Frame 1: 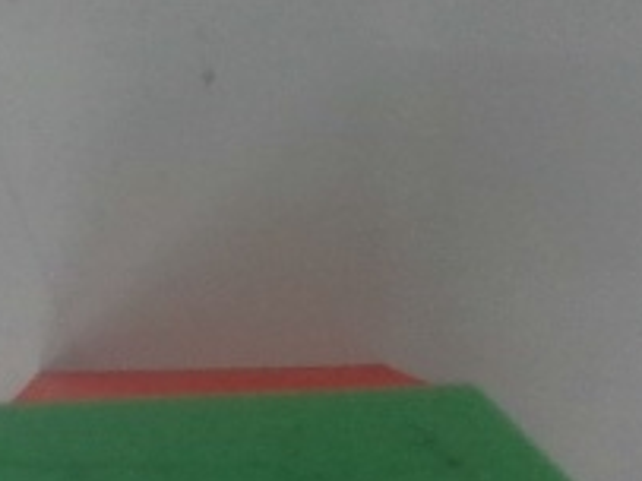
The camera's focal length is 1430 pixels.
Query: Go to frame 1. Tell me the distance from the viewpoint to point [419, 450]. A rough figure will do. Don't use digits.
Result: Thirteen centimetres
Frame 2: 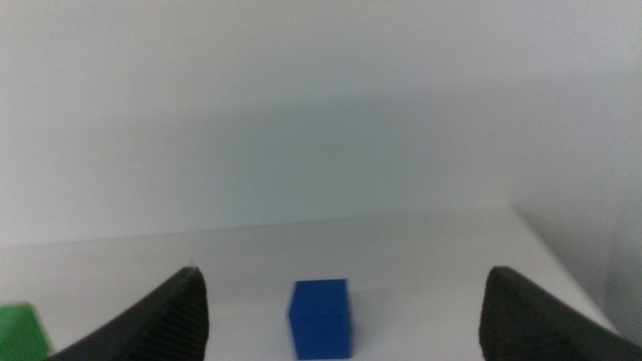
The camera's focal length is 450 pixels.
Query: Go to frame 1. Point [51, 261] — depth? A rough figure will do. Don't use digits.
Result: Nineteen centimetres
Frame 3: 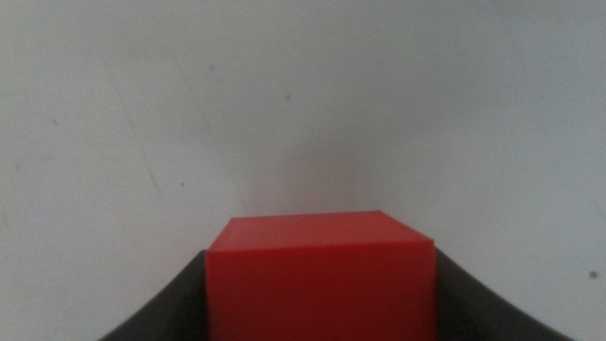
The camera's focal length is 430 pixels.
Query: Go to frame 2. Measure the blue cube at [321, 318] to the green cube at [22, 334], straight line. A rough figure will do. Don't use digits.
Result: Twenty-three centimetres
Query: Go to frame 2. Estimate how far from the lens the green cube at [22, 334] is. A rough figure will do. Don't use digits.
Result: Thirty-four centimetres
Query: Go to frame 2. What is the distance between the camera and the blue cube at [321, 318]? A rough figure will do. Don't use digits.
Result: Thirty-eight centimetres
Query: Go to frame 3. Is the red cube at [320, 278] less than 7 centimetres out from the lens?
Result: No
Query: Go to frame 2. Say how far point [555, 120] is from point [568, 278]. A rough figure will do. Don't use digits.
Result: Twenty-three centimetres
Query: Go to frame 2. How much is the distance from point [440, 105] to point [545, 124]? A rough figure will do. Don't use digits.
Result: Fourteen centimetres
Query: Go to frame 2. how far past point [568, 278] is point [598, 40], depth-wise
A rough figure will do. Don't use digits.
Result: Ten centimetres
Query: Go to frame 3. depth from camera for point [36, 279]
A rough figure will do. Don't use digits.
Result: Fifteen centimetres
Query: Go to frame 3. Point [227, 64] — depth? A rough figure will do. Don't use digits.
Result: Sixteen centimetres
